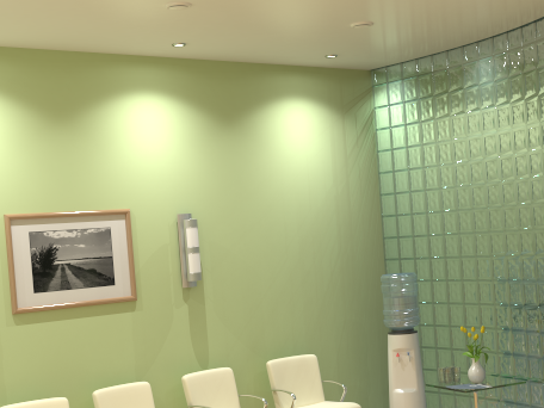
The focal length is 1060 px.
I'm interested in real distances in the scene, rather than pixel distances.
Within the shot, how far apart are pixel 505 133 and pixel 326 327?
2330mm

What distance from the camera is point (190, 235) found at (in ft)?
27.2

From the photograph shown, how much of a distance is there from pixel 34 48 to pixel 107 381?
2.47 m

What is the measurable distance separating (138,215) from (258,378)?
1.73 meters

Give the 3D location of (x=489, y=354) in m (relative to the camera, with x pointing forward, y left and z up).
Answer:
(8.65, -1.81, -1.25)

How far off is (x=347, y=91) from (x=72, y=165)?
286cm

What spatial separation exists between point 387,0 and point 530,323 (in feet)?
9.46

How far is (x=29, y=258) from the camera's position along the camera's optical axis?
7588 millimetres

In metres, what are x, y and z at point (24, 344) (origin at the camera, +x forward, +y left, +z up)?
(7.52, 1.74, -0.99)

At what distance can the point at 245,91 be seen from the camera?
8.89m

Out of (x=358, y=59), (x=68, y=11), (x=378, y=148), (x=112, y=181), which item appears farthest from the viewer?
(x=378, y=148)

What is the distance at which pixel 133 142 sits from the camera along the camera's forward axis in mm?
8185

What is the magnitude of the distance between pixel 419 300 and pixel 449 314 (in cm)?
39

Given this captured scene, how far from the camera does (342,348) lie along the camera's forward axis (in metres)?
9.36

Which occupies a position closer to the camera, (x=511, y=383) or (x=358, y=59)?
(x=511, y=383)

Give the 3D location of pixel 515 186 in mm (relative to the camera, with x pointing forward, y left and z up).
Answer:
(8248, -1918, 137)

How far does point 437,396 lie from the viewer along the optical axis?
9246 millimetres

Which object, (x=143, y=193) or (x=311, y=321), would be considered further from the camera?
(x=311, y=321)

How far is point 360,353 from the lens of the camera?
31.1 ft

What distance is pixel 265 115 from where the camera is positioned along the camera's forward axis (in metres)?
9.00

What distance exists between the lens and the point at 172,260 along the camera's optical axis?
832 centimetres

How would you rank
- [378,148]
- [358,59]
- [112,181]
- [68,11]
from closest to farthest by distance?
[68,11] < [112,181] < [358,59] < [378,148]

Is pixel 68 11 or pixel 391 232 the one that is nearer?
pixel 68 11
